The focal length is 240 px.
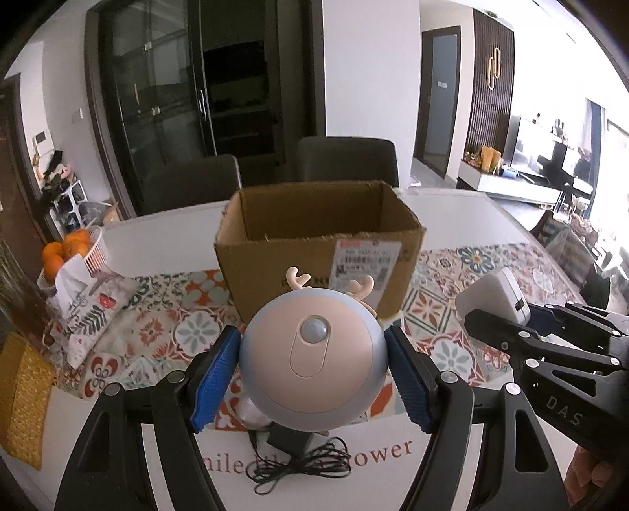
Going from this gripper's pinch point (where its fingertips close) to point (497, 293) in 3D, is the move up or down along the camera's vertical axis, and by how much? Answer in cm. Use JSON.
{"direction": "up", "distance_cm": 1.9}

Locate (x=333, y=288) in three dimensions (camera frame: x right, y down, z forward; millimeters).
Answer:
(25, 26, 289)

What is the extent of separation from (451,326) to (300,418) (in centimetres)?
33.1

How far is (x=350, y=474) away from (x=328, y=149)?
0.867m

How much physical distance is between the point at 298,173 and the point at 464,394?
84.4 cm

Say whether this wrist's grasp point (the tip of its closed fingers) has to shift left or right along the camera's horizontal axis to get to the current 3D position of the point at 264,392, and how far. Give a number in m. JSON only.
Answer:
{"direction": "left", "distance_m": 0.020}

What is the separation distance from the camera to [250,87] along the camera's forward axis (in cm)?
230.7

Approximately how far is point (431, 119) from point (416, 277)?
3.693 metres

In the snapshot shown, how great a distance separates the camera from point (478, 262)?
432 mm

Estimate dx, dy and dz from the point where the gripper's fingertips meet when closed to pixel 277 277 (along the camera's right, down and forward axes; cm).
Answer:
(-3.9, -2.3, 14.3)

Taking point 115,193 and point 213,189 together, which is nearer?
point 213,189

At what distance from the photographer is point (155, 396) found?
61 mm

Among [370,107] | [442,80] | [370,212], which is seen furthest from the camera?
[442,80]

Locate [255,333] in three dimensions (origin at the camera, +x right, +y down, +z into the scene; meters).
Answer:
(-0.026, 0.030, 0.105)

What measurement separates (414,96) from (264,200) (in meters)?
1.430

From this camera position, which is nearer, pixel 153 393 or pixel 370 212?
pixel 153 393

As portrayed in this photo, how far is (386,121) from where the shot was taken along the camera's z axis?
4.128 feet

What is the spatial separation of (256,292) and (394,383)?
210 mm

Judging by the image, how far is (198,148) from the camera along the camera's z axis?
4.448 feet

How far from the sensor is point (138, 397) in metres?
0.062

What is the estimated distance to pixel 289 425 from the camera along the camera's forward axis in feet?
0.297

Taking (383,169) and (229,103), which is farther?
(229,103)

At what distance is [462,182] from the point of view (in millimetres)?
2252

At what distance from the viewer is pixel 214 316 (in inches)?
14.22

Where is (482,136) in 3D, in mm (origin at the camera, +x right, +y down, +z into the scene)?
(1957, -1496, 1955)

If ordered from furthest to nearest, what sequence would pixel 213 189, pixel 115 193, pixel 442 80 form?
pixel 442 80 → pixel 115 193 → pixel 213 189

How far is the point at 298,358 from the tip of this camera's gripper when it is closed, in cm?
3.7
